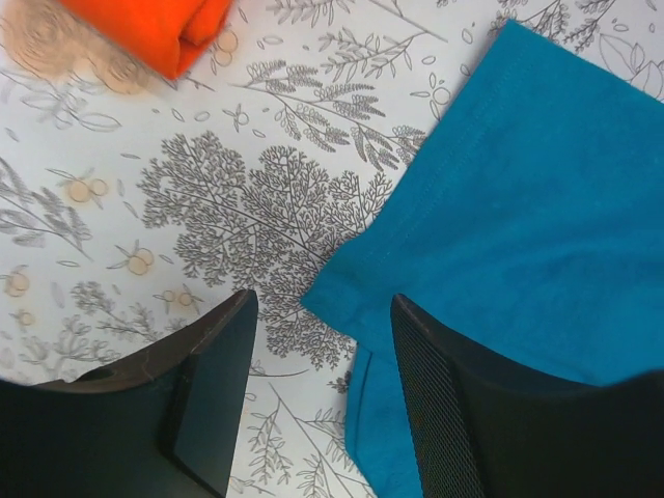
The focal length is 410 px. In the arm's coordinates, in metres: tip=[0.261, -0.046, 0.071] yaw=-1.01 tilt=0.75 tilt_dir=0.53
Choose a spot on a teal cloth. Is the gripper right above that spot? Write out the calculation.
Teal cloth: pixel (520, 228)
Spot straight below the gripper: (318, 274)
Gap right in the picture ≈ 0.096 m
Gap up in the picture ≈ 0.023 m
Picture right, in the arm's axes = (cos(yaw), sin(yaw)) = (cos(-1.01), sin(-1.01)) = (0.532, -0.847)
Picture up, in the arm's axes = (-sin(yaw), cos(yaw)) = (0.847, 0.532)
Move = gap right · picture right + gap up · picture up = 0.096 · (0.532, -0.847) + 0.023 · (0.847, 0.532) = (0.071, -0.069) m
Goal = tip + move = (0.261, -0.046) + (0.071, -0.069) = (0.332, -0.115) m
Length of the move = √(0.071² + (-0.069)²) = 0.099 m
Lined up (within 0.02 m)? 0.099 ≥ 0.02, so no
